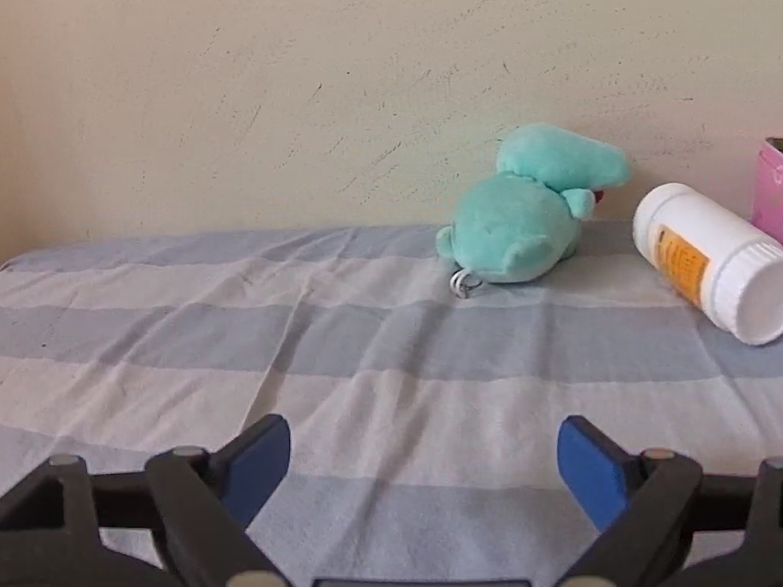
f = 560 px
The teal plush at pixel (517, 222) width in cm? around 5.8 cm
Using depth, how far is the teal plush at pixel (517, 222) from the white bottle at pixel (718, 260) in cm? around 10.3 cm
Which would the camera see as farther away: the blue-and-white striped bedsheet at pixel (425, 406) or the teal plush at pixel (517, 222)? the teal plush
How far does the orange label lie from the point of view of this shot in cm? around 25.6 cm
